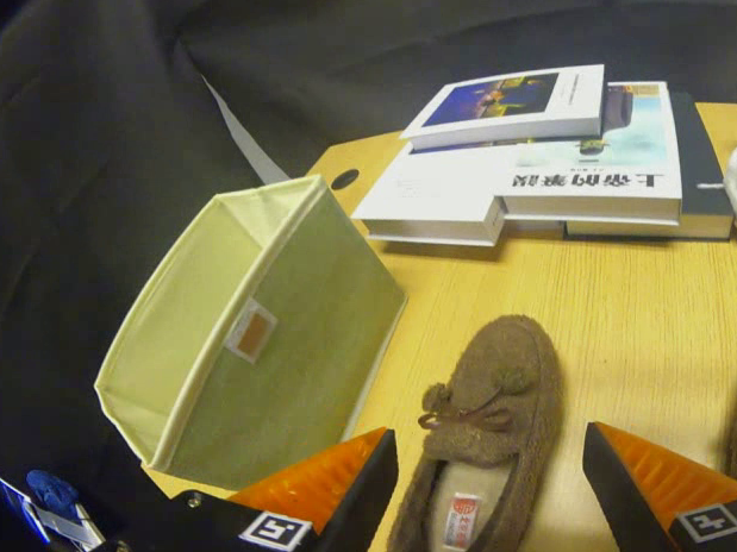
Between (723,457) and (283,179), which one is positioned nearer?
(723,457)

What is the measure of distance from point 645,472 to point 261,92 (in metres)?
0.942

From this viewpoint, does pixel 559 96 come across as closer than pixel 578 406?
No

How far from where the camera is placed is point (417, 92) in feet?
2.029

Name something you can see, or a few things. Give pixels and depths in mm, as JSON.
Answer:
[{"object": "storage box", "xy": [253, 334], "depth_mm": 254}, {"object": "table", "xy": [669, 312], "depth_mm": 234}]

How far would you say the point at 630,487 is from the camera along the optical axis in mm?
74

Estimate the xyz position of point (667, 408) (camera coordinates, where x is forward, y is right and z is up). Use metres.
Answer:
(0.190, 0.196, -0.111)

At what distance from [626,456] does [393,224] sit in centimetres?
33.4

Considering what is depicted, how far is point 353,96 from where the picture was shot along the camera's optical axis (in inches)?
27.06

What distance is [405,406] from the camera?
314 mm

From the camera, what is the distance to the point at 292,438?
278 millimetres

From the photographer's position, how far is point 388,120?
0.704 m

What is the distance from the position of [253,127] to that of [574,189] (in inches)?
33.08

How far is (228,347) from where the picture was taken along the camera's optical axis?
0.239 metres

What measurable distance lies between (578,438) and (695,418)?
8.8cm

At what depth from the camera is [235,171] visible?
35.28 inches

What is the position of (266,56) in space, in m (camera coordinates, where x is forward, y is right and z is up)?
(0.670, -0.264, 0.515)

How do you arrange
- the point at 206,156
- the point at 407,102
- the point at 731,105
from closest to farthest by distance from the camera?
the point at 731,105
the point at 407,102
the point at 206,156
